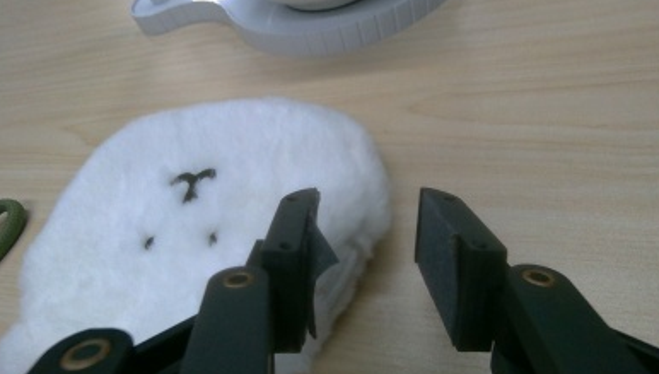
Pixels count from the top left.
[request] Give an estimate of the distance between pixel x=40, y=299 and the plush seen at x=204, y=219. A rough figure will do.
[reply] ~7 centimeters
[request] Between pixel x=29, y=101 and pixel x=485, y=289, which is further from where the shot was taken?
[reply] Farther: pixel x=29, y=101
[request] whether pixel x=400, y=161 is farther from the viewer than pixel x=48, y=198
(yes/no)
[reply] no
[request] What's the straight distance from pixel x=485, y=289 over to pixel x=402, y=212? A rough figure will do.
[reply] Estimated: 8 centimeters.
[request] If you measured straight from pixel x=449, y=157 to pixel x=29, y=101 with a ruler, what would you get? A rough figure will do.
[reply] Close to 30 centimeters.
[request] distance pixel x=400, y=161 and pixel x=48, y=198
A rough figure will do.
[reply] roughly 20 centimeters
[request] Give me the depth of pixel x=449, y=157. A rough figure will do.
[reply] Somewhere near 16 centimeters.
